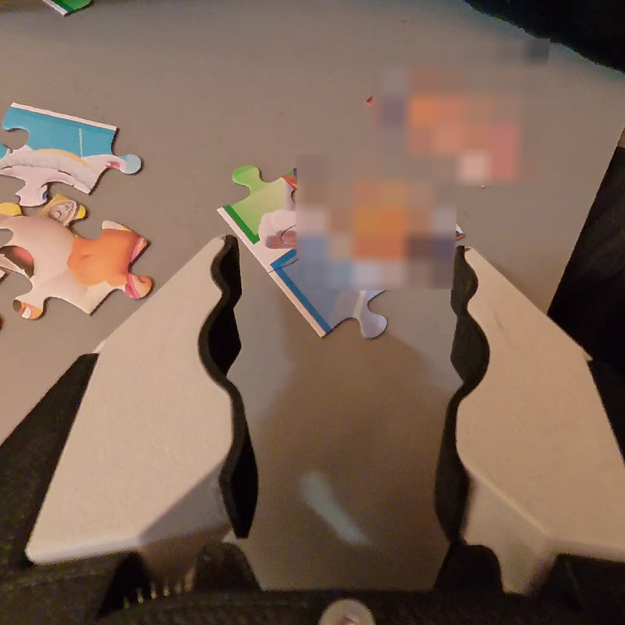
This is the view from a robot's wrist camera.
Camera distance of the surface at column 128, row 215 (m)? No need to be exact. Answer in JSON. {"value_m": 0.19}
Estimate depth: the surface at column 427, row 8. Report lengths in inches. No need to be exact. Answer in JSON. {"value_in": 10}
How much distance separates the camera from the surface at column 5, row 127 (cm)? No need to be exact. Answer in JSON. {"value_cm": 19}
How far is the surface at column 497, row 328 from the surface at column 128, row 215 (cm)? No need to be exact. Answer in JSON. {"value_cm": 14}
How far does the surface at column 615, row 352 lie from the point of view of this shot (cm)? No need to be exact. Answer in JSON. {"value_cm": 20}
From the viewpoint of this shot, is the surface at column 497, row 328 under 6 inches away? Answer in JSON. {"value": true}
